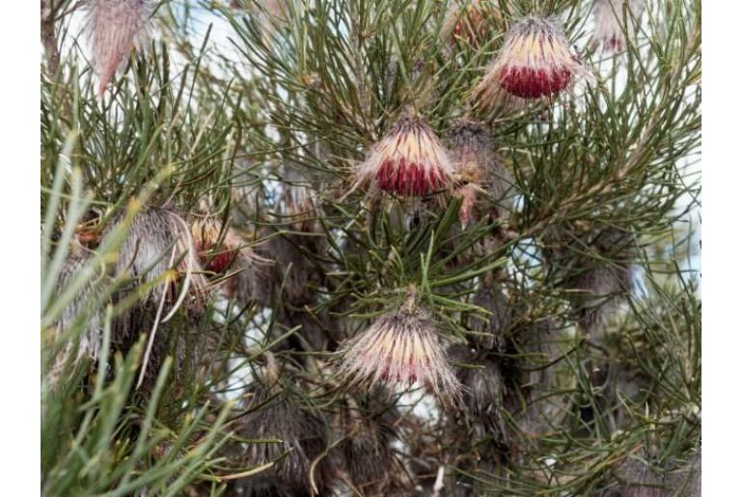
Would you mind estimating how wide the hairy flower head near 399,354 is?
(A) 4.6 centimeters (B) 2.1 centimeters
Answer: A
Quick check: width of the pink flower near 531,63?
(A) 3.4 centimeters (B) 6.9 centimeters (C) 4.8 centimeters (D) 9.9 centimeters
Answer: C
